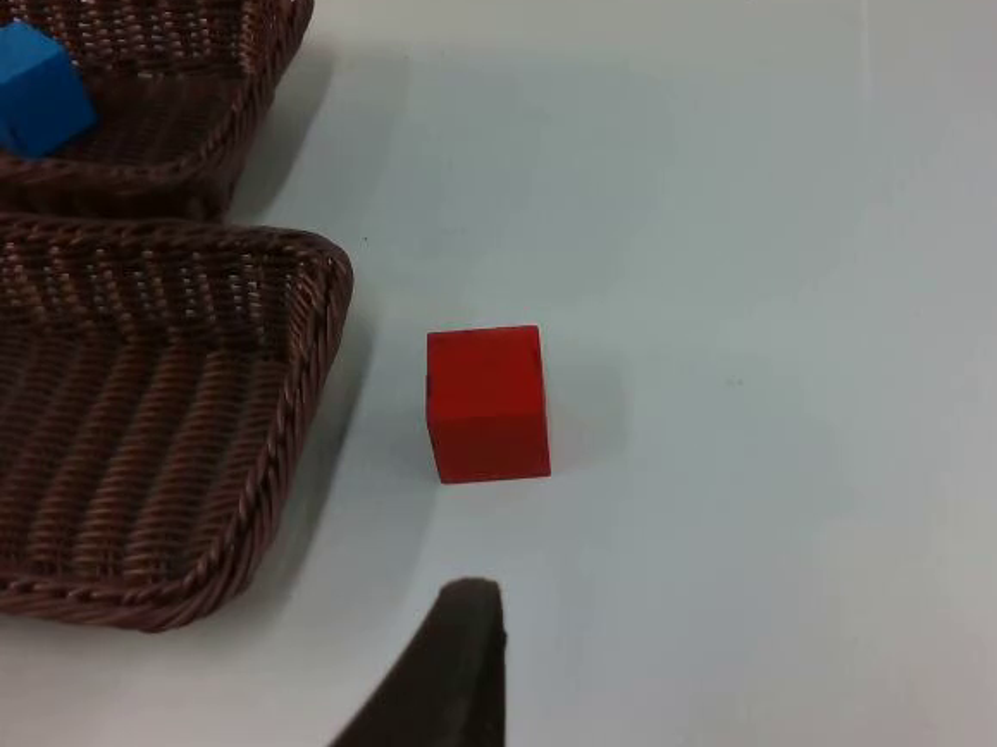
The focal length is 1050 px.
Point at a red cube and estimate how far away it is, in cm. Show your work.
Position in the image: (484, 389)
Endpoints: (480, 331), (491, 478)
Apparent size = √((491 - 480)² + (478 - 331)²) = 147 px
Physical size ≈ 6.5 cm
Distance = focal length · physical size / apparent size = 1050 · 6.5 / 147 = 46.4 cm
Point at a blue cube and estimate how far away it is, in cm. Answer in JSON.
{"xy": [43, 100], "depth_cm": 58.3}
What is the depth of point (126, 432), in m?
0.478
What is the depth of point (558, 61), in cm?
67.2
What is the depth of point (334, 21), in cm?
71.6
